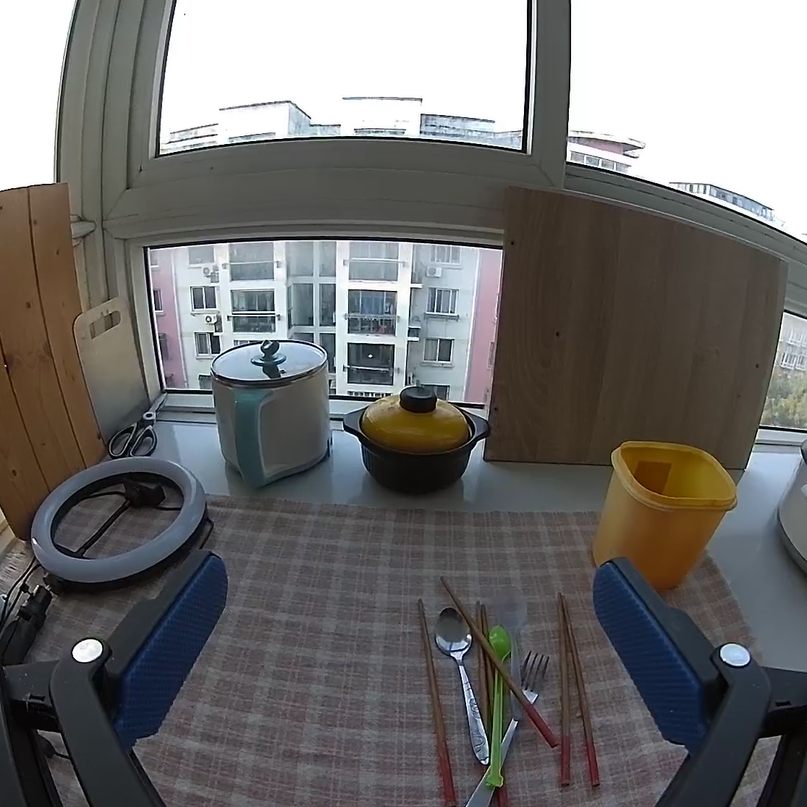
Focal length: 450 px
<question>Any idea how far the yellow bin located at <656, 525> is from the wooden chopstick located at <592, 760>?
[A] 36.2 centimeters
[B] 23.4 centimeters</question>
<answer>B</answer>
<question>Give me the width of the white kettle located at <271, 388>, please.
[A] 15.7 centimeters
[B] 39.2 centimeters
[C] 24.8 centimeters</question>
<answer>A</answer>
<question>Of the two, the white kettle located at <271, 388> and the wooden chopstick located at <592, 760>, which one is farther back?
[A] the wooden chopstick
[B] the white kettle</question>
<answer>B</answer>
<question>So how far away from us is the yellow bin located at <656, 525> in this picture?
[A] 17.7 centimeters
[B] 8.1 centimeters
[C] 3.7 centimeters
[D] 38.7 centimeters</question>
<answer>D</answer>
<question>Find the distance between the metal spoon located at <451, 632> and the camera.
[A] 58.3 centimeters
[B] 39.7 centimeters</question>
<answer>B</answer>
